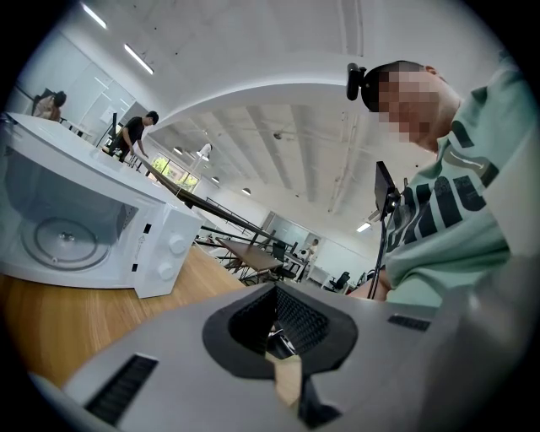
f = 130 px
Which one is deeper in the image, pixel (361,210) or pixel (321,261)?
I think pixel (321,261).
Pixel (336,255) is how far from the camera? Give it in m.
Depth: 5.3 m.
Work out which of pixel (341,272) and pixel (216,193) is closer to the camera.
Pixel (341,272), by the look of it.
Quick one: depth of pixel (372,144)? Give it in m.
Approximately 2.0 m.
Give the depth of pixel (359,138) relative to the camera. Give it in m.
About 1.9 m.
